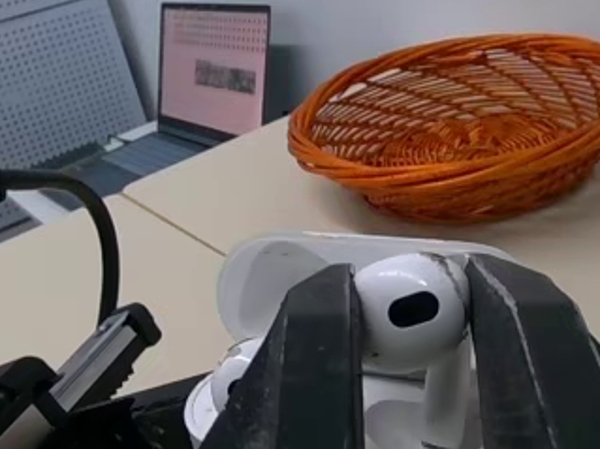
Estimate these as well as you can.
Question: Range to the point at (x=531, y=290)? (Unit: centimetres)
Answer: 8.3 centimeters.

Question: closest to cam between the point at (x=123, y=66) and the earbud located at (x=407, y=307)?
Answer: The earbud located at (x=407, y=307).

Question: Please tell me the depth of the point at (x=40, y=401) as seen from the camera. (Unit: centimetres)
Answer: 16.1 centimeters.

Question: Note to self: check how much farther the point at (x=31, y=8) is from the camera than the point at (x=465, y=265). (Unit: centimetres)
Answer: 124.1 centimeters.

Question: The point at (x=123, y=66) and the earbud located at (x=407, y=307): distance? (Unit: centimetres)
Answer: 143.8 centimeters.

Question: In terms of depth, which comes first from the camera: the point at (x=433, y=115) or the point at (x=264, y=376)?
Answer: The point at (x=264, y=376).

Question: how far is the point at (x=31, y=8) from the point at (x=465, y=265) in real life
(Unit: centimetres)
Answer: 139.4 centimeters.

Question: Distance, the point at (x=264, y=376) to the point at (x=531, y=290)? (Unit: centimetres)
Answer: 3.3 centimeters.

